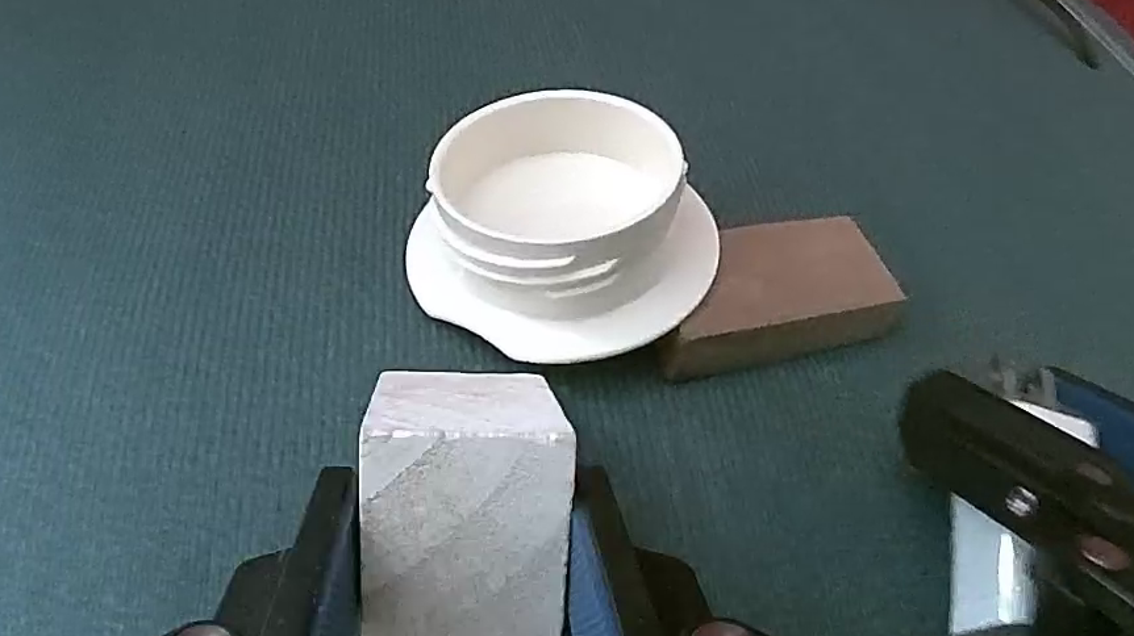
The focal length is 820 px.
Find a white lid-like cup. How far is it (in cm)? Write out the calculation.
Position in the image: (557, 193)
Opposite edges: (431, 196), (677, 207)
Apparent span = sqrt((677 - 431)^2 + (207 - 196)^2) = 246 px
Physical span: about 4.5 cm
Distance = focal length * physical span / apparent span = 820 * 4.5 / 246 = 15.0 cm
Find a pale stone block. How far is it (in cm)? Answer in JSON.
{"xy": [462, 460], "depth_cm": 10.7}
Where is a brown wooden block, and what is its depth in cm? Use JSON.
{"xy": [797, 288], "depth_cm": 16.1}
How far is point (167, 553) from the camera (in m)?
0.124
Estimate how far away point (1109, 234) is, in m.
0.215
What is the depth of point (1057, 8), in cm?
31.3
